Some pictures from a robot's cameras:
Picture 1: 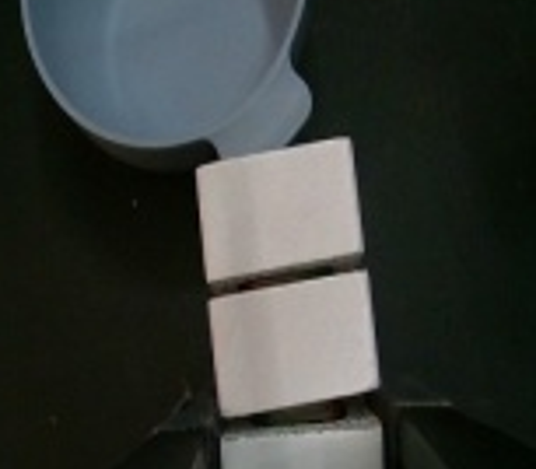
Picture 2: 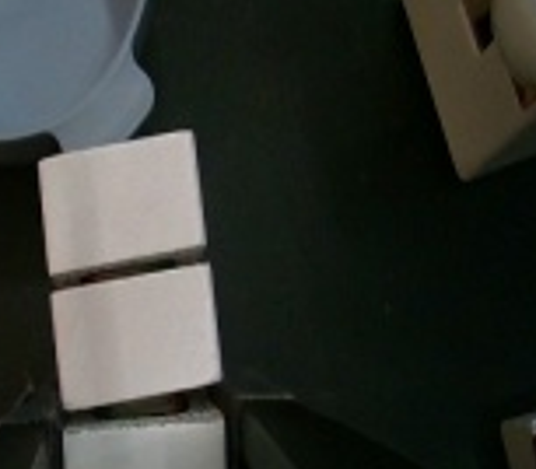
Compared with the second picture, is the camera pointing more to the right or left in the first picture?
left
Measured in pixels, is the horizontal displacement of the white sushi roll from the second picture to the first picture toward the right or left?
right
